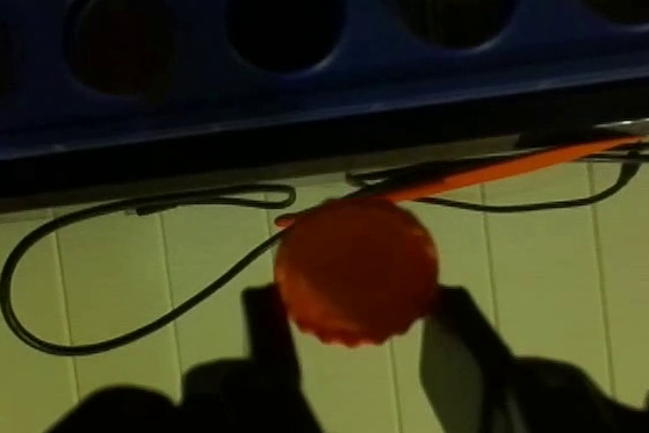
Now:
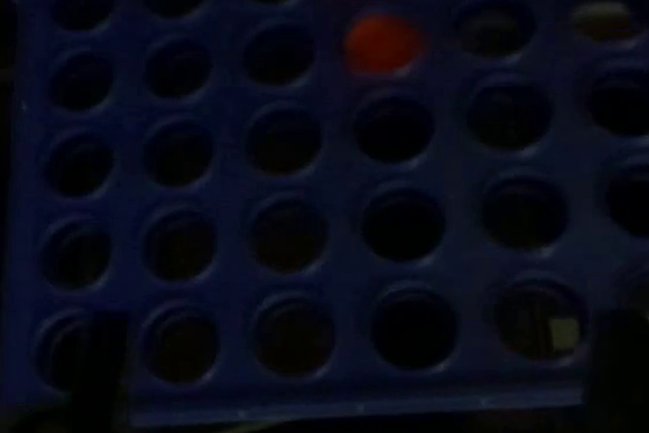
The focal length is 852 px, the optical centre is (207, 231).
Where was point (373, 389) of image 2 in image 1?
[231, 103]
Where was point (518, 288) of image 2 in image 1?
out of view
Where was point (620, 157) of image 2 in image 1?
out of view
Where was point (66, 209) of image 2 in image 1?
out of view
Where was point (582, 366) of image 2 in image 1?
[506, 51]
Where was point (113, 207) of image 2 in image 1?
out of view
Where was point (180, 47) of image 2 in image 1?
out of view
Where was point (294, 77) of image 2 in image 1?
out of view
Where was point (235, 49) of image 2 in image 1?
out of view
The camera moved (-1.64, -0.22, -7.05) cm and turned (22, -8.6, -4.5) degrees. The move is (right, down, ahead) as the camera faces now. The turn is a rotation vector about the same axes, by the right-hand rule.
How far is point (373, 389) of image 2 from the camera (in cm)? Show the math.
Match in image 1: (231, 103)
Lens distortion: small
With the camera's turn undone = (231, 103) rotated by (-22, 8.6, 4.5) degrees = (361, 443)
Disparity in y = 443 - 389 = 54 px
Pixels from centre = 443 - 231 = 212 px
Depth = (focal length · move down - pixels from centre · move ahead) / disparity = (852 · (-0.22) - 212 · (-7.05)) / 54 = (-187.44 - (-1494.6)) / 54 = 1307.16 / 54 = 24.2 cm
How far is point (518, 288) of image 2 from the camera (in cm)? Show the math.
Match in image 1: out of view, so can't triangulate
Depth ≈ 24.4 cm
